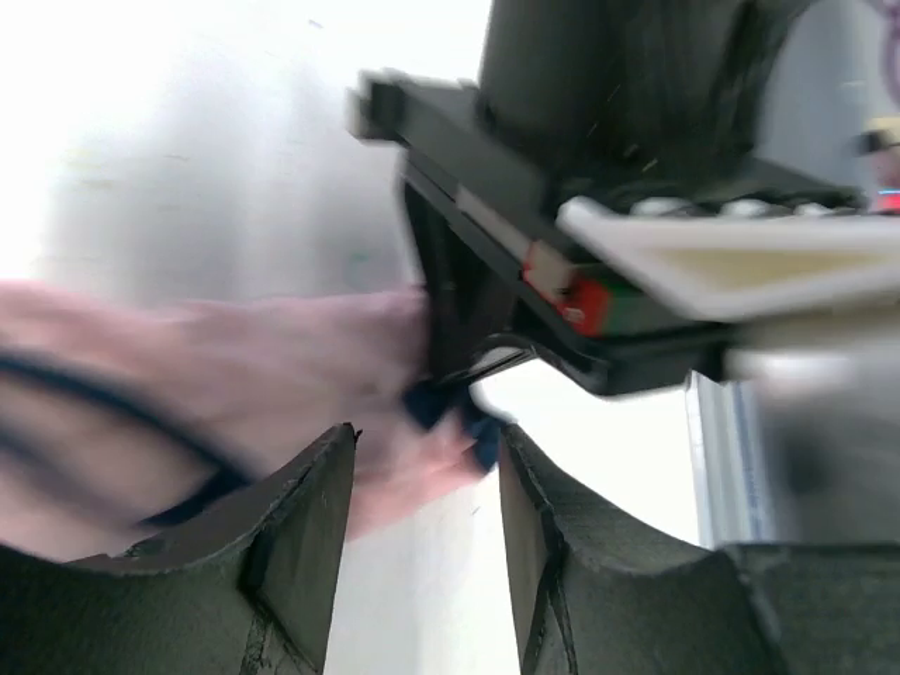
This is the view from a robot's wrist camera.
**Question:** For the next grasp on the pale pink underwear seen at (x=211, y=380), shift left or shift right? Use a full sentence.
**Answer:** To line up with the pale pink underwear seen at (x=211, y=380), the gripper must shift left.

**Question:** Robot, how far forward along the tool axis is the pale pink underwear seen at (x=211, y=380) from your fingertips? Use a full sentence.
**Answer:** Along the gripper's pointing direction, the pale pink underwear seen at (x=211, y=380) lies ahead of the fingertips by 1.6 cm.

